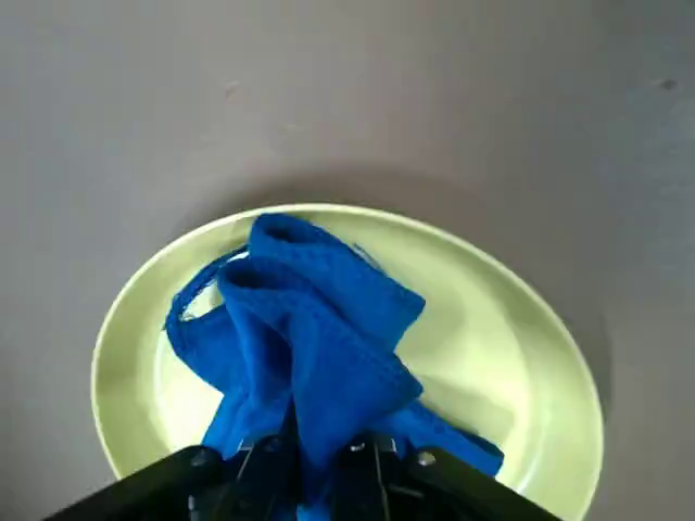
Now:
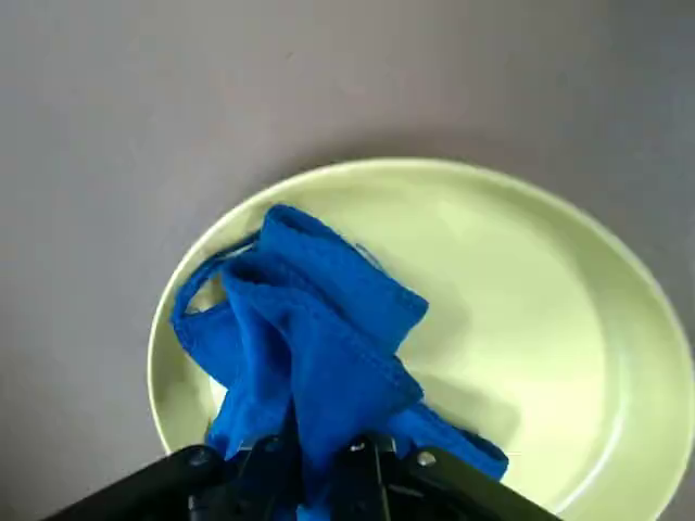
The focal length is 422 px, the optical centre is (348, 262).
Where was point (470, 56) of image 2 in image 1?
[403, 94]
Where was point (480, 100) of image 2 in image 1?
[414, 135]
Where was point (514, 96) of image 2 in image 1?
[446, 132]
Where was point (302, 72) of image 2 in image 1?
[244, 106]
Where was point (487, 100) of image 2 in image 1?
[420, 135]
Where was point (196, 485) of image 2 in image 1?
on the gripper
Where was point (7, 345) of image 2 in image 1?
out of view
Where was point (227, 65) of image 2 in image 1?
[171, 99]
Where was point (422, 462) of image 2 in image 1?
on the gripper
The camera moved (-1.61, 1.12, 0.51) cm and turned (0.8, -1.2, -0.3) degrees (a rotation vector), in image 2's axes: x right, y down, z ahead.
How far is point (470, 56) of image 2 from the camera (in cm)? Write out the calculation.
In image 1: (403, 94)
Lens distortion: small
With the camera's turn undone = (403, 94) rotated by (-0.8, 1.2, 0.3) degrees = (413, 101)
Parallax in x = 413 - 470 = -57 px
Pixels from centre = 413 - 348 = 65 px
Depth = (focal length * move right - pixels from centre * move ahead) / parallax = (422 * (-1.61) - 65 * 0.51) / (-57) = (-679.42 - 33.15) / (-57) = -712.57 / (-57) = 12.5 cm
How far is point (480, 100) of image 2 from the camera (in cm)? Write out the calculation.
In image 1: (414, 135)
Lens distortion: small
With the camera's turn undone = (414, 135) rotated by (-0.8, 1.2, 0.3) degrees = (423, 141)
Parallax in x = 423 - 480 = -57 px
Pixels from centre = 423 - 348 = 75 px
Depth = (focal length * move right - pixels from centre * move ahead) / parallax = (422 * (-1.61) - 75 * 0.51) / (-57) = (-679.42 - 38.25) / (-57) = -717.67 / (-57) = 12.6 cm
